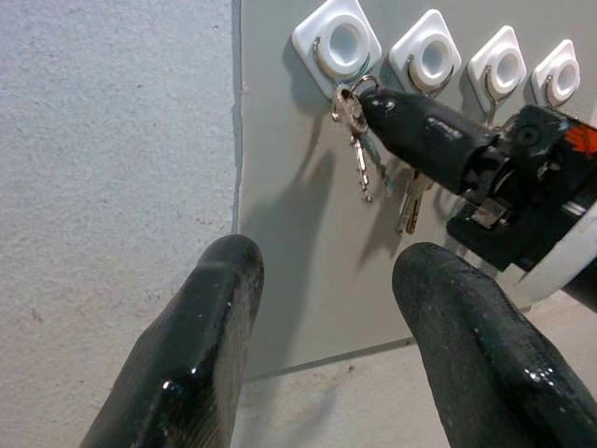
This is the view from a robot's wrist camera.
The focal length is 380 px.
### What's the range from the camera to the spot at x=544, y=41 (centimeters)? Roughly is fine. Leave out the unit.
25

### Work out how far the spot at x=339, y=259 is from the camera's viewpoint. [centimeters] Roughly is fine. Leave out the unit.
24

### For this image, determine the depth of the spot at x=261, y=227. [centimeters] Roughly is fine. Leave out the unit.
21

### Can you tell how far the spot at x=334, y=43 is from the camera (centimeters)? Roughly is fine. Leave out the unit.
18

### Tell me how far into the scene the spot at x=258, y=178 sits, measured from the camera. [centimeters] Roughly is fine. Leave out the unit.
20

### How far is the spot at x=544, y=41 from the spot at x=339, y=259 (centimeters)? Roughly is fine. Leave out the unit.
20

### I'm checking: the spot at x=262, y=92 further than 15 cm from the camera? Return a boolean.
true

